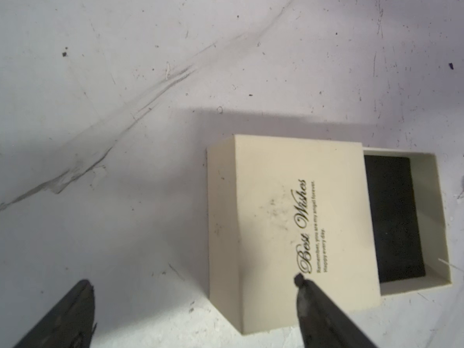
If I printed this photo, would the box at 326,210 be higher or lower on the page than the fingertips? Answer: higher
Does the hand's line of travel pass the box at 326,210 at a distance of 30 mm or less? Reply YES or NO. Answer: NO
